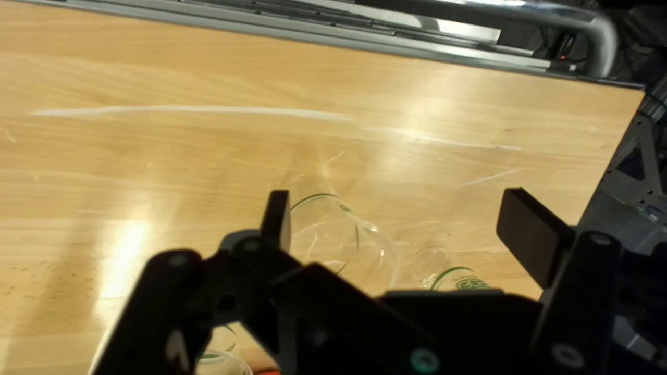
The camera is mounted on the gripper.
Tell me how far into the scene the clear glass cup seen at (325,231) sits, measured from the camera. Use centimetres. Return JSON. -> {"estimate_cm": 37.9}
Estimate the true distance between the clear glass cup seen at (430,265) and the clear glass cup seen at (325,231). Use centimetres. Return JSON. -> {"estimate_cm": 14.0}
